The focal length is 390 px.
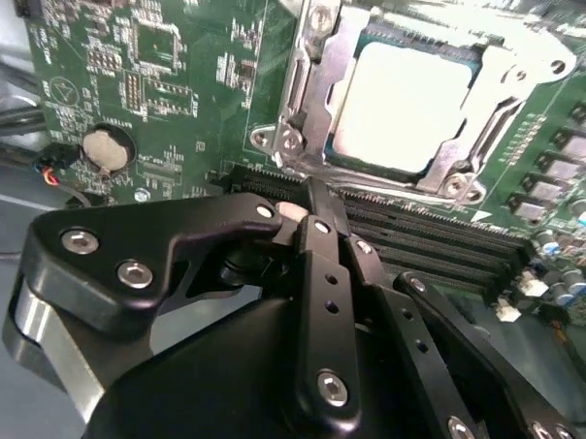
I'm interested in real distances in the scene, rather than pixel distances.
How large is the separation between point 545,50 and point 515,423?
117 mm

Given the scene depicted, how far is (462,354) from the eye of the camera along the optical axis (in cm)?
10.0

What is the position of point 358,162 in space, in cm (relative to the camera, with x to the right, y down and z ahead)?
(2.7, -2.3, 15.7)

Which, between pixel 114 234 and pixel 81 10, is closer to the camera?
pixel 114 234

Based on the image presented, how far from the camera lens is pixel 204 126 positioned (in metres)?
0.163

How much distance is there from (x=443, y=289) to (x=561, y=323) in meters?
0.063

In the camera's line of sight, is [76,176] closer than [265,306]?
No

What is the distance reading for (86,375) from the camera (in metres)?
0.062

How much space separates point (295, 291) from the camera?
9.0 cm

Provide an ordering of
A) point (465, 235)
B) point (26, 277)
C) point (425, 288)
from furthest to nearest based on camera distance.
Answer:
point (465, 235)
point (425, 288)
point (26, 277)

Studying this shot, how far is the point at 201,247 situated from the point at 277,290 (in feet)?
0.083

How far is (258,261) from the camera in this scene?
0.362 ft

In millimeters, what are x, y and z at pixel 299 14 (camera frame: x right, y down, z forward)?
(2, -70, 131)

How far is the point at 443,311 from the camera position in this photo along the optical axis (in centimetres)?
11.1

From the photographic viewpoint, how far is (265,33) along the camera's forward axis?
0.137 meters

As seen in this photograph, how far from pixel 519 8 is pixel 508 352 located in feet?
0.507

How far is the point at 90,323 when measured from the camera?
0.067 metres
